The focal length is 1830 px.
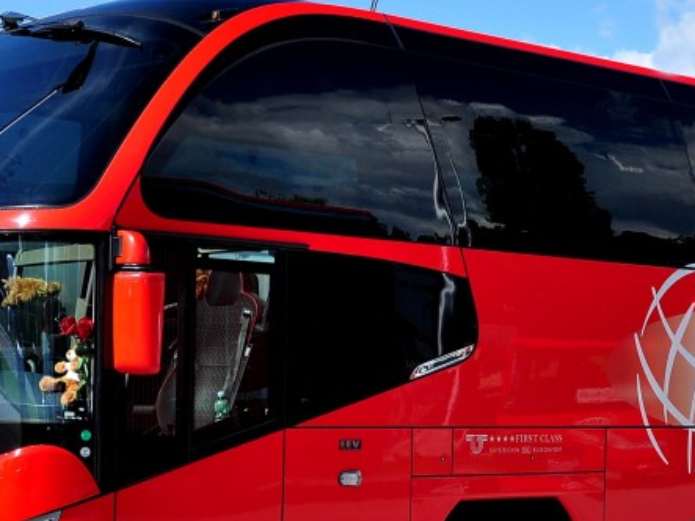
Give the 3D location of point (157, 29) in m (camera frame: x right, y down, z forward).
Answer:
(-0.91, -1.11, 8.93)

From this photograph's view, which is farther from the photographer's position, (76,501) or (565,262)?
(565,262)

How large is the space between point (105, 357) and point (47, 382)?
28cm

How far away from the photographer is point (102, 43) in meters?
8.99

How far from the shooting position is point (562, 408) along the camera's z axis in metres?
10.2

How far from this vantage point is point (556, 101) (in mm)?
10641

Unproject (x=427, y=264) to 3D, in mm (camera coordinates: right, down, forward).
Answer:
(416, 20, 9520)

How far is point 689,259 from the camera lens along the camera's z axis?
438 inches

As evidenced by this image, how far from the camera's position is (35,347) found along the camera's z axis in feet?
27.1

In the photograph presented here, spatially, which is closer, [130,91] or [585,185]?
[130,91]

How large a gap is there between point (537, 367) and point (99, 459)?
2852 millimetres

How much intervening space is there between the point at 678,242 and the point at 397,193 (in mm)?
2373

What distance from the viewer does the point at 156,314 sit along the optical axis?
25.8 feet

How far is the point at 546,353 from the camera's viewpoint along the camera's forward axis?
1010 centimetres

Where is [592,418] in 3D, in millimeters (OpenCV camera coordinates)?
(1388, 895, 10338)

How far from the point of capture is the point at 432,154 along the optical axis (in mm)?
9742

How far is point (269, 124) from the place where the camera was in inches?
353

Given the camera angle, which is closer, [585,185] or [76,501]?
[76,501]

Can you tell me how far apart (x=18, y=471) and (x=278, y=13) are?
2663 mm

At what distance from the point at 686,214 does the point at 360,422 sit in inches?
122

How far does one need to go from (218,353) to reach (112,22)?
1789 millimetres
